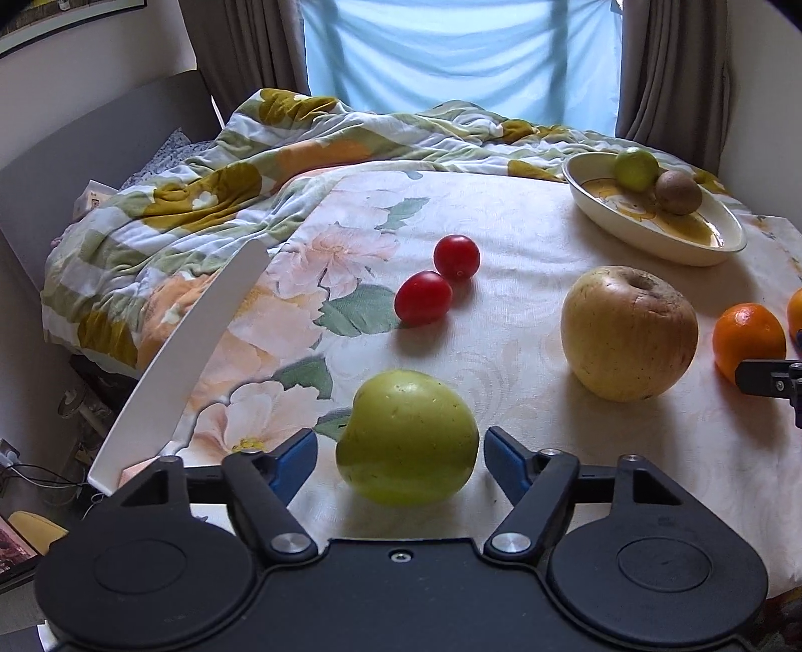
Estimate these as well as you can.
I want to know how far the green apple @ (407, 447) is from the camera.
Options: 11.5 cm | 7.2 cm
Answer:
11.5 cm
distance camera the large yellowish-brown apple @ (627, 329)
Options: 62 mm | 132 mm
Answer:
132 mm
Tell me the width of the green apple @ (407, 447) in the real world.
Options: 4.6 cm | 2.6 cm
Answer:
4.6 cm
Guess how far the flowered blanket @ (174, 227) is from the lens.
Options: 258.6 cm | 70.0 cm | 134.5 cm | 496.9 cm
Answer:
70.0 cm
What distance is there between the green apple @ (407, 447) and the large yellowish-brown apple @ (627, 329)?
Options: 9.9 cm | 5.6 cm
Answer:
9.9 cm
